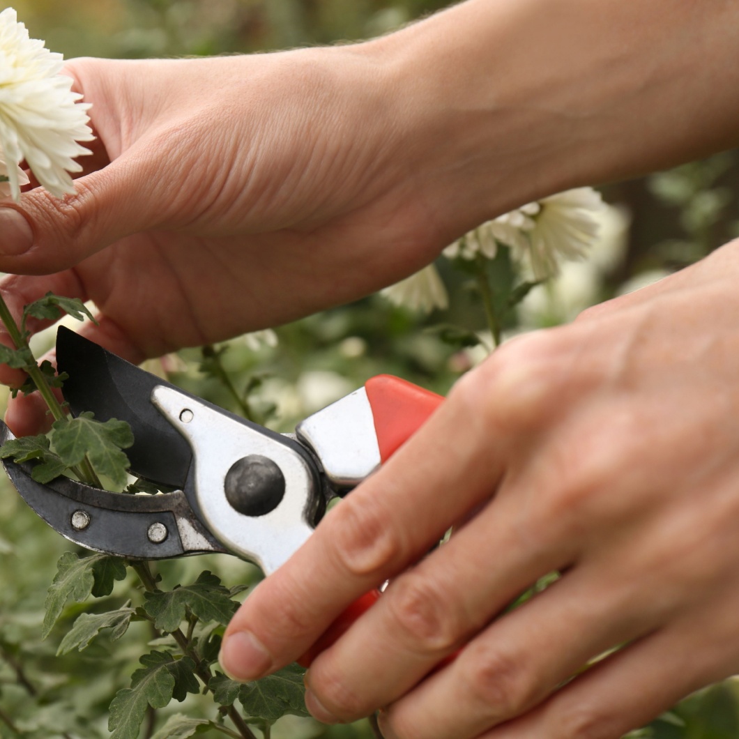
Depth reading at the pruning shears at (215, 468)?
38.6 centimetres.
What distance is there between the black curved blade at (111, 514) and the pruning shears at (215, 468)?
3.3 centimetres.
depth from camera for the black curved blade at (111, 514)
38.1 centimetres.
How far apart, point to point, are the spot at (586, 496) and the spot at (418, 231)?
22.6 centimetres.
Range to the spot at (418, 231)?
51.2 centimetres.
